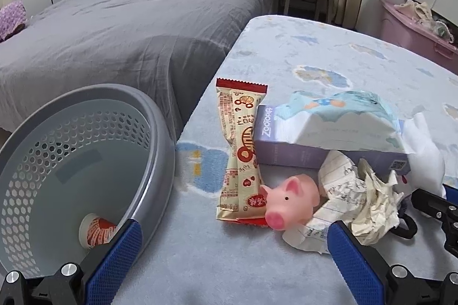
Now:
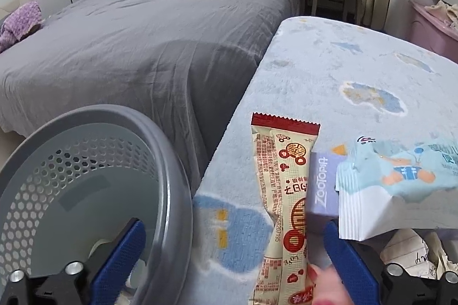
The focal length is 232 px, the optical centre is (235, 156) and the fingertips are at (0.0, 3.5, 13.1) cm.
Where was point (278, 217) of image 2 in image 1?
[233, 140]
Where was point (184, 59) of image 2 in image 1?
[166, 50]
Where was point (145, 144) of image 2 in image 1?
[139, 111]
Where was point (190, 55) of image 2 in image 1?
[171, 47]
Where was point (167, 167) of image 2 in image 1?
[158, 126]
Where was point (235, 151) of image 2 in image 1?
[207, 113]
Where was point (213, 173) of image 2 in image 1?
[190, 128]
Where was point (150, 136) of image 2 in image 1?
[145, 103]
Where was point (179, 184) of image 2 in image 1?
[166, 138]
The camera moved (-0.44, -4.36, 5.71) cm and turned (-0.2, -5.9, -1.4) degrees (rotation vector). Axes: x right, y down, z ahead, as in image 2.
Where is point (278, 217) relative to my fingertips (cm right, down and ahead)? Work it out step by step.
Same point in image 1: (233, 140)
Lens distortion: small
Without the rotation = (233, 140) rotated by (0.2, 5.9, 1.4) degrees = (257, 139)
Parallax in y = 139 - 217 = -78 px
Pixels from centre = 139 - 156 = -17 px
Depth = (focal length × move down - pixels from centre × move ahead) / parallax = (232 × (-4.36) - (-17) × 5.71) / (-78) = (-1011.52 - (-97.07)) / (-78) = -914.45 / (-78) = 11.7 cm
Right of the camera = (x - centre x) × depth / focal length = (278 - 235) × 11.7 / 232 = 2.2 cm
Down from the camera = (y - centre y) × depth / focal length = (217 - 156) × 11.7 / 232 = 3.1 cm
Offset = (right, down, depth) - fingertips = (2.2, 3.1, 11.7) - (0.0, 3.5, 13.1) = (2.2, -0.4, -1.4) cm
Is that point where the fingertips would close? maybe
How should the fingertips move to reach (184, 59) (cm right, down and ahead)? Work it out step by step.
Same point in image 1: (166, 50)
Lens distortion: too large to triangulate
Depth ≈ 27.2 cm
Right of the camera ≈ -6.6 cm
Down from the camera ≈ -12.5 cm
Offset = (right, down, depth) - fingertips = (-6.6, -12.5, 27.2) - (0.0, 3.5, 13.1) = (-6.6, -16.0, 14.1) cm
Is that point where the fingertips would close? no
